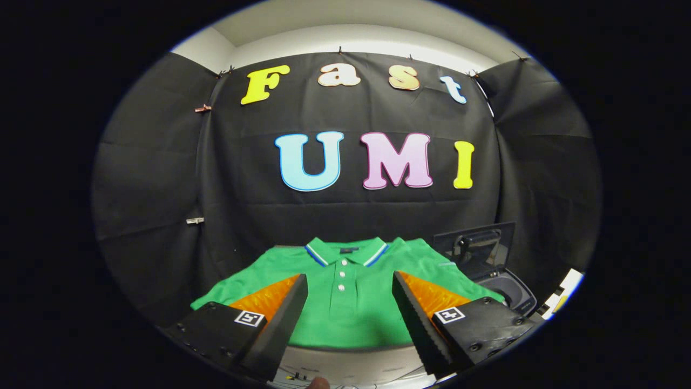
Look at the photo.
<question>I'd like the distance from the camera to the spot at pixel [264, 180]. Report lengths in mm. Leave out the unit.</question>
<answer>781</answer>
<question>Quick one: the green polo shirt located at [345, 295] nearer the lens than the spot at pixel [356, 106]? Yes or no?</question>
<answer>yes</answer>
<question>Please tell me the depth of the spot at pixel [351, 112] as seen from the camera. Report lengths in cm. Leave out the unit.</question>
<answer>76.7</answer>
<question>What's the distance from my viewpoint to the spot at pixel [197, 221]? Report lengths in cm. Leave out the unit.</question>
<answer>68.2</answer>
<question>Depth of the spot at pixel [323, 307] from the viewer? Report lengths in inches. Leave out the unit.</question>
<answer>6.9</answer>
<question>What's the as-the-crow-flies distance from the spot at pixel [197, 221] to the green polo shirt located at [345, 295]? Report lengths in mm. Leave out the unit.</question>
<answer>937</answer>
